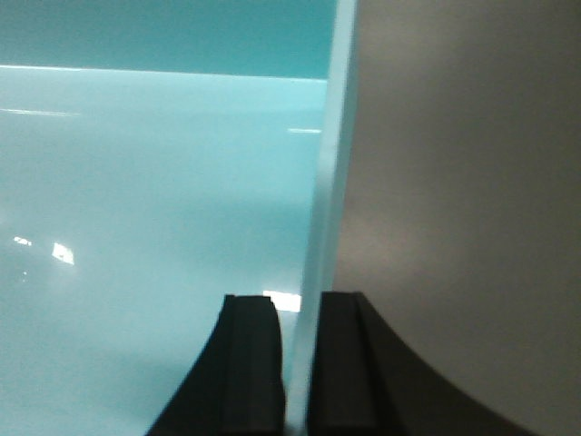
est. distance the bin wall at column 326, row 182 to the spot at column 337, row 400 ... 5 cm
lens-to-spot at column 270, row 159 distance ... 21 cm
deeper object, the bin wall at column 326, row 182 vs the spot at column 337, row 400 ... the bin wall at column 326, row 182
larger camera distance the spot at column 153, row 419 or the spot at column 333, row 415 ... the spot at column 153, row 419
the spot at column 95, row 345 camera depth ... 20 cm
the spot at column 190, row 278 depth ... 20 cm
depth reading for the spot at column 270, row 286 ... 20 cm
true distance the spot at column 270, row 286 to the spot at column 153, row 419 ... 8 cm
